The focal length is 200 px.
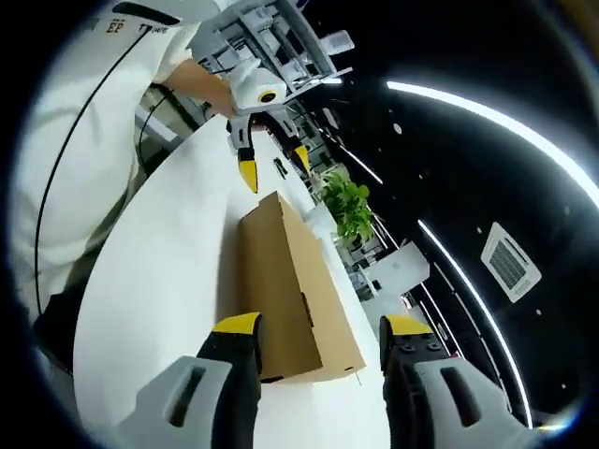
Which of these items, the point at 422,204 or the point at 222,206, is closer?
the point at 222,206

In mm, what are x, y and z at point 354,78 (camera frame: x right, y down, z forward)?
(793, -2971, 3013)

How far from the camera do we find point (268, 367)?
0.151 meters

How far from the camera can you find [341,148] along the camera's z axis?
16.496 ft

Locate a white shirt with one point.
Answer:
(84, 140)

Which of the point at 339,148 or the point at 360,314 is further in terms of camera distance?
the point at 339,148

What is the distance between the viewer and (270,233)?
0.277 m

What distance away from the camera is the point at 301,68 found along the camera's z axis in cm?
183.3

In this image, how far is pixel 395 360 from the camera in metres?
0.064

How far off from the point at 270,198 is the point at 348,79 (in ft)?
13.950

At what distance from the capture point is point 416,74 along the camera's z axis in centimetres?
166.9

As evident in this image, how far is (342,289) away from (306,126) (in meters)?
5.410

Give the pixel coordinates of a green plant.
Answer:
(346,206)

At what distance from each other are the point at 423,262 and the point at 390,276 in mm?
1053

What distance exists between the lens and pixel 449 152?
2.110 metres

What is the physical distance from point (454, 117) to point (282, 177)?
221.5 centimetres

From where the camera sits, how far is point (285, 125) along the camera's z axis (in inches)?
11.50

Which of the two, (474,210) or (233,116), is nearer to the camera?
(233,116)

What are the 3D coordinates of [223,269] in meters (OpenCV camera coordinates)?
(-0.122, 0.056, 0.239)
